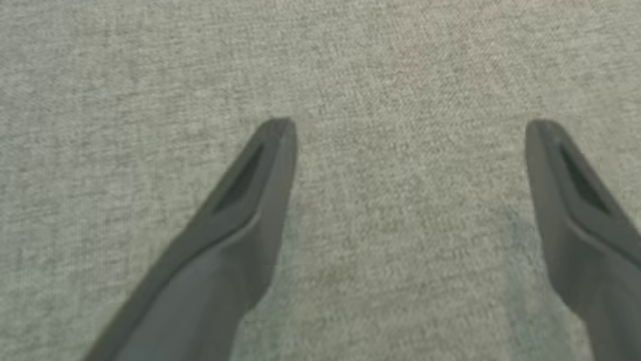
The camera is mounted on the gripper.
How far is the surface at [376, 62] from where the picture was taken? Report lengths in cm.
13.3
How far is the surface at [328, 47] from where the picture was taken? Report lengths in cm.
13.6
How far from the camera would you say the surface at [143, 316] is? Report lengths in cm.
7.4
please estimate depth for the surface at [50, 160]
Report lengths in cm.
12.2
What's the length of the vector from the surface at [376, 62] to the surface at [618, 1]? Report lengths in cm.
7.0
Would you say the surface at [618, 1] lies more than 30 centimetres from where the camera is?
No
